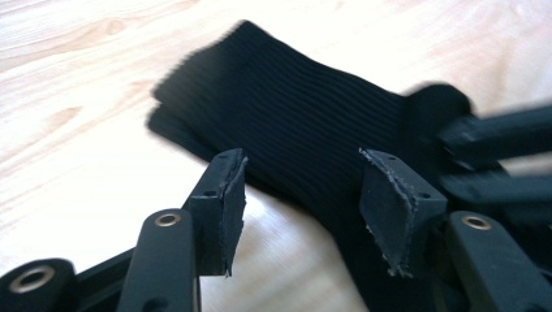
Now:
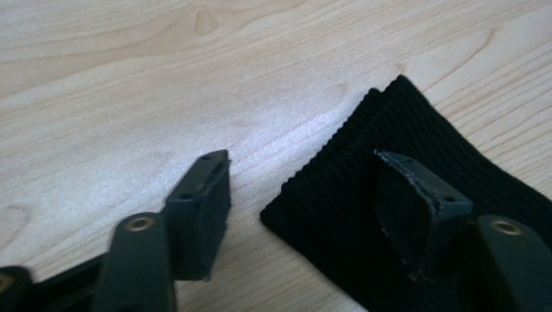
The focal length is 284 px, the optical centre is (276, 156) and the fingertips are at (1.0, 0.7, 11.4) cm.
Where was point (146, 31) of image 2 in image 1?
[70, 37]
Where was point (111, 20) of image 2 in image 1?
[44, 34]
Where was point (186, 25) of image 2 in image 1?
[101, 30]
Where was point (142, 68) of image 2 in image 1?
[64, 59]
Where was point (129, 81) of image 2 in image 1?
[53, 67]
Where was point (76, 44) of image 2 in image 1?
[15, 51]
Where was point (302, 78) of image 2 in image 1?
[187, 50]
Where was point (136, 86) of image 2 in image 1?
[58, 70]
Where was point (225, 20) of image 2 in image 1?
[131, 23]
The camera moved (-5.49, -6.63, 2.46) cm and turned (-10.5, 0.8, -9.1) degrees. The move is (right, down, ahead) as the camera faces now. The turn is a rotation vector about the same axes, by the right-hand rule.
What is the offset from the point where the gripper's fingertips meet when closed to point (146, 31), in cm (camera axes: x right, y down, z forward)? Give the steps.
Match in image 1: (70, 37)
Lens distortion: small
Corrected for the turn = (70, 37) rotated by (10.5, -0.8, 9.1) degrees = (68, -69)
Disparity in y = -69 - 31 = -100 px
Pixels from centre = -69 - 156 = -225 px
Depth = (focal length * move down - pixels from centre * move ahead) / disparity = (284 * (-6.63) - (-225) * 2.46) / (-100) = (-1882.92 - (-553.5)) / (-100) = -1329.42 / (-100) = 13.3 cm
Right of the camera = (x - centre x) * depth / focal length = (146 - 276) * 13.3 / 284 = -6.1 cm
Down from the camera = (y - centre y) * depth / focal length = (31 - 156) * 13.3 / 284 = -5.9 cm
Offset = (right, down, depth) - fingertips = (-6.1, -5.9, 13.3) - (1.0, 0.7, 11.4) = (-7.1, -6.6, 1.9) cm
Between the fingers? no
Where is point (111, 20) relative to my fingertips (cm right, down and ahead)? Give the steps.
Match in image 1: (44, 34)
Lens distortion: small
Corrected for the turn = (44, 34) rotated by (10.5, -0.8, 9.1) degrees = (39, -78)
Disparity in y = -78 - 20 = -98 px
Pixels from centre = -78 - 156 = -234 px
Depth = (focal length * move down - pixels from centre * move ahead) / disparity = (284 * (-6.63) - (-234) * 2.46) / (-98) = (-1882.92 - (-575.64)) / (-98) = -1307.28 / (-98) = 13.3 cm
Right of the camera = (x - centre x) * depth / focal length = (111 - 276) * 13.3 / 284 = -7.7 cm
Down from the camera = (y - centre y) * depth / focal length = (20 - 156) * 13.3 / 284 = -6.4 cm
Offset = (right, down, depth) - fingertips = (-7.7, -6.4, 13.3) - (1.0, 0.7, 11.4) = (-8.7, -7.1, 1.9) cm
Between the fingers? no
